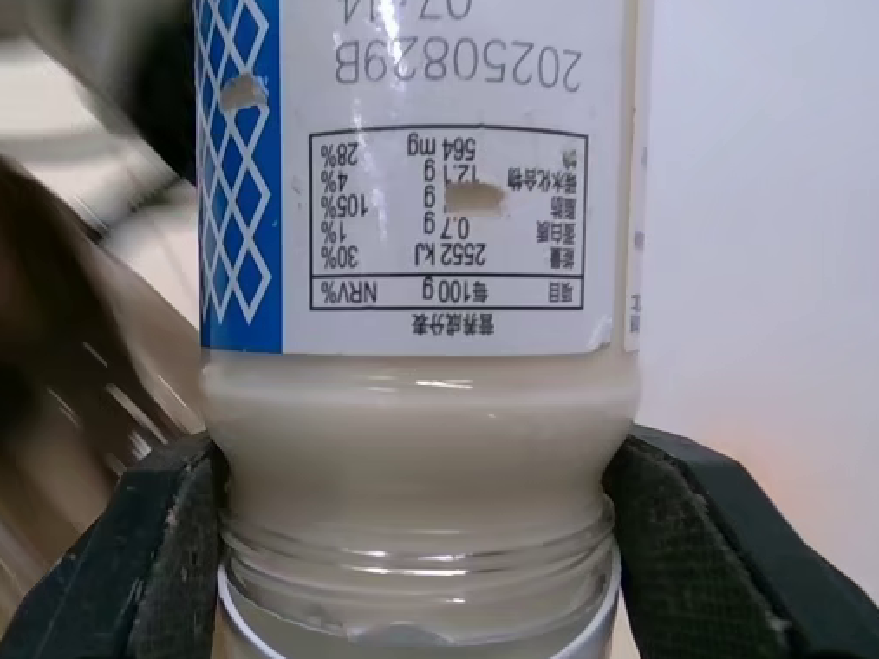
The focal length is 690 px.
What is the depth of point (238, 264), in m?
0.078
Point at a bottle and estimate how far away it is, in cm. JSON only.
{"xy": [423, 136], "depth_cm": 7.0}
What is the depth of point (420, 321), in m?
0.071
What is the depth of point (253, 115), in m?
0.074
